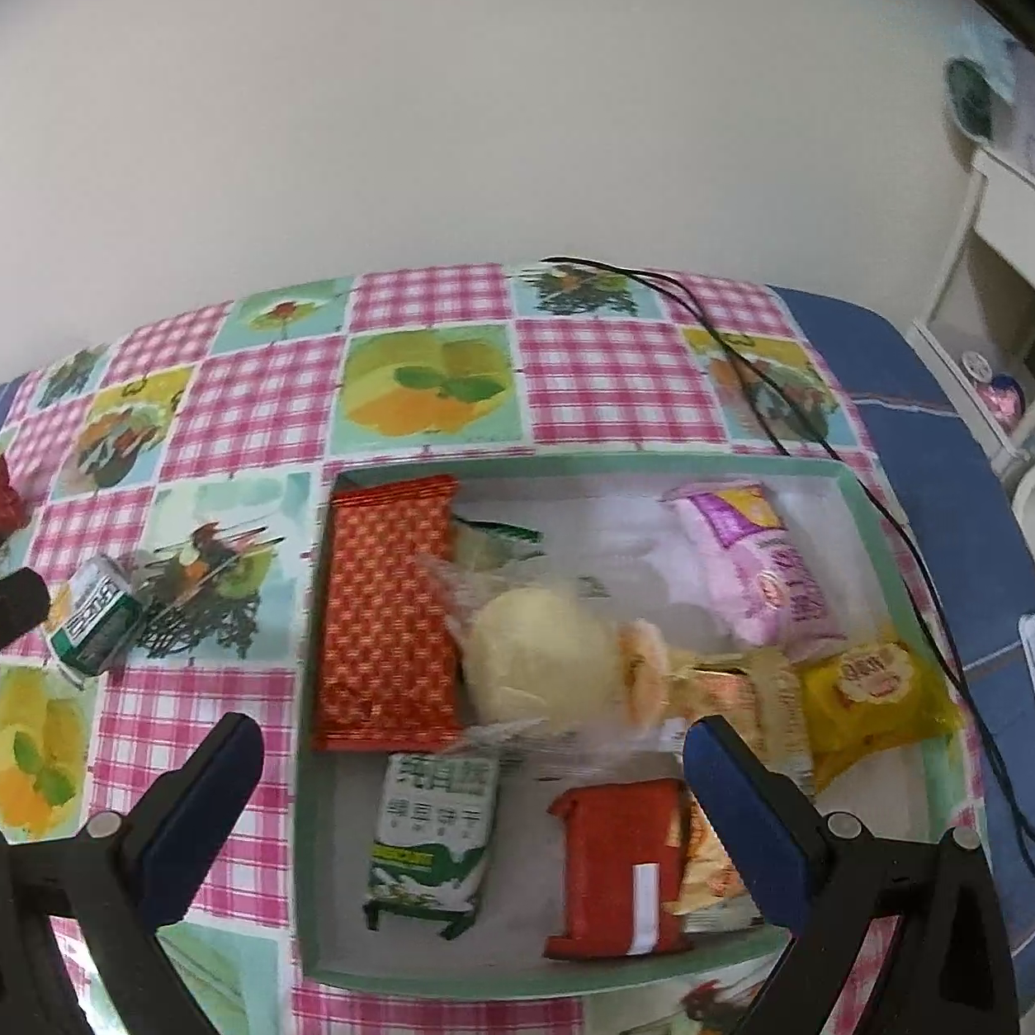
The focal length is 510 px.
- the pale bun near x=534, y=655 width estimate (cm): 5.8
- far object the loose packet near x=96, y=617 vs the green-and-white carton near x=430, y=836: loose packet
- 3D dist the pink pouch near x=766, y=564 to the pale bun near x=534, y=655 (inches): 4.3
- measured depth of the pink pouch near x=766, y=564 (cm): 19.2
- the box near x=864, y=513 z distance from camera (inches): 8.6
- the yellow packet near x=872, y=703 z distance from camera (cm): 15.0
